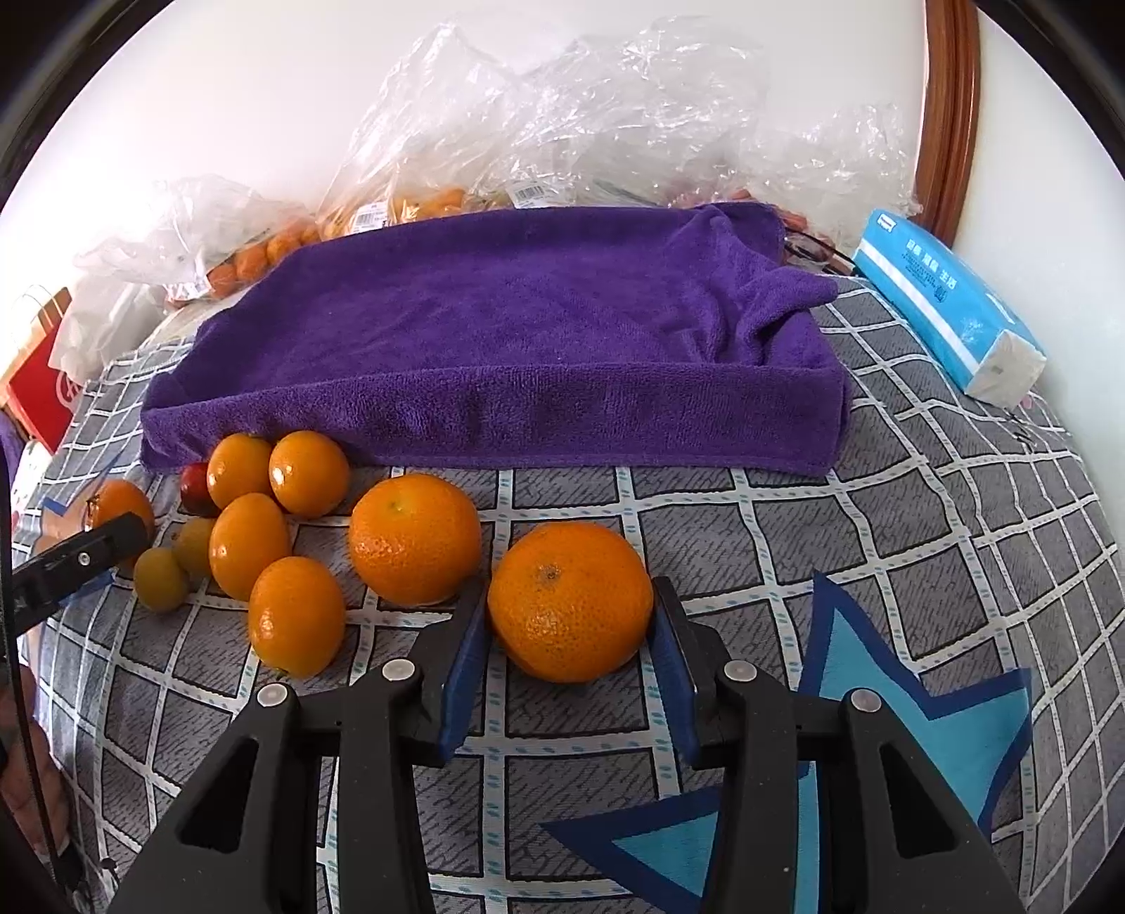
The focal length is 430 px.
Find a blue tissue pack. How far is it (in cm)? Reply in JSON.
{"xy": [923, 297], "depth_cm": 19.6}
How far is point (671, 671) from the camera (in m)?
0.08
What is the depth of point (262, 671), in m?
0.10
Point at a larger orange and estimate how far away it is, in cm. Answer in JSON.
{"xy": [571, 588], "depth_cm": 9.4}
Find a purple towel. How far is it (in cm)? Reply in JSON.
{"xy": [513, 337], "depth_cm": 20.3}
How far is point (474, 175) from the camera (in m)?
0.33
